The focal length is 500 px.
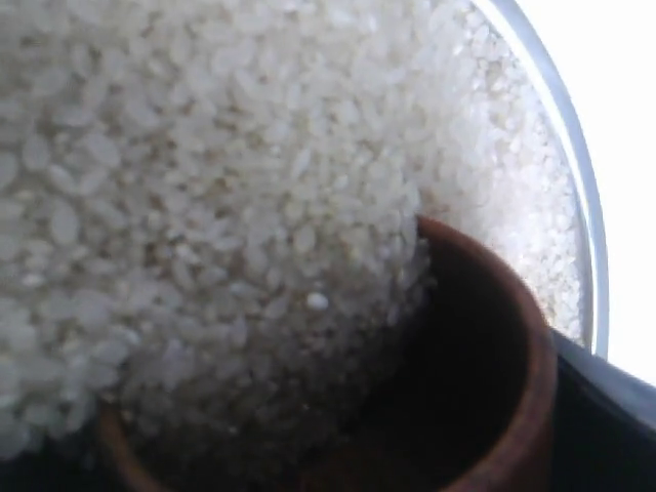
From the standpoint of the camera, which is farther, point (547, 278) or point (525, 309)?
point (547, 278)

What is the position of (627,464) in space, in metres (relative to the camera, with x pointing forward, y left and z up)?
(0.072, -0.042, -0.034)

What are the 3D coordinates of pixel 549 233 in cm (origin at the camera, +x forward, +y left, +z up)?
(14.9, -6.5, -0.2)

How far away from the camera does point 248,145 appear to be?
0.289 ft

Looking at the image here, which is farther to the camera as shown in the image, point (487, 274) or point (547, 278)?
point (547, 278)

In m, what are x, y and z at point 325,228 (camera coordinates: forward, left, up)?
(0.095, 0.000, 0.000)

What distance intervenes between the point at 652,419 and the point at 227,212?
0.07 meters

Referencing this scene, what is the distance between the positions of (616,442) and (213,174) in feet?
0.24

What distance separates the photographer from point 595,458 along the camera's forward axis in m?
0.08

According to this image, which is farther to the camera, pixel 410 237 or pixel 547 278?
pixel 547 278

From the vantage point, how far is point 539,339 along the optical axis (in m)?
0.08

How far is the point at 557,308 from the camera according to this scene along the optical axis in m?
0.16

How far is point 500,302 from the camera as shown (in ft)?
0.31

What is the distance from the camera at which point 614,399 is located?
7.4 centimetres

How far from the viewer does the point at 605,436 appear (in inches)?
2.94

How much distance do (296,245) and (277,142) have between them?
19 mm

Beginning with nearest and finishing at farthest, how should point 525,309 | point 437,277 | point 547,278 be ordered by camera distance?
point 525,309 < point 437,277 < point 547,278

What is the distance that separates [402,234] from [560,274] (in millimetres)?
74

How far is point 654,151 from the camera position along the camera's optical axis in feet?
0.70

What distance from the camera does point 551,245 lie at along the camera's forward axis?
0.492 ft

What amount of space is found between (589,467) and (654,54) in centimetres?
18.6

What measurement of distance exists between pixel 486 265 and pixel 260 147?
0.158 ft

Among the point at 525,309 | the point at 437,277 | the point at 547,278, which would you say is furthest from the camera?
the point at 547,278
